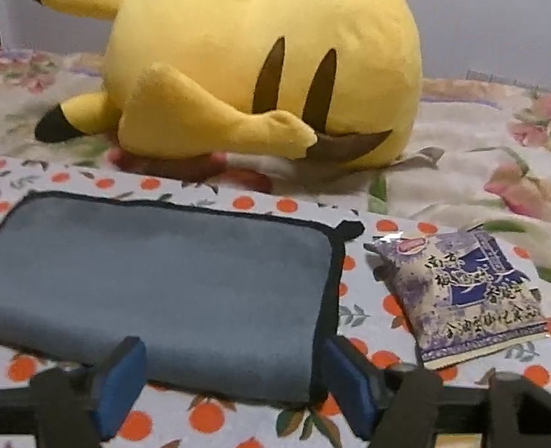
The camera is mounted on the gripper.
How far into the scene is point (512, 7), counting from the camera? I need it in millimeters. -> 1303 mm
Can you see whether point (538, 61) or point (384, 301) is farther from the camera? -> point (538, 61)
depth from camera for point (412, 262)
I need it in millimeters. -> 353 mm
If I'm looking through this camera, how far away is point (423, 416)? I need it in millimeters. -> 76 mm
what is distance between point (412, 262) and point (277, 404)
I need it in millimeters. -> 149 mm
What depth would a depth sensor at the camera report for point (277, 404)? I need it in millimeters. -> 278 mm
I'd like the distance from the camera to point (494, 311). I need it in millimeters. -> 327 mm
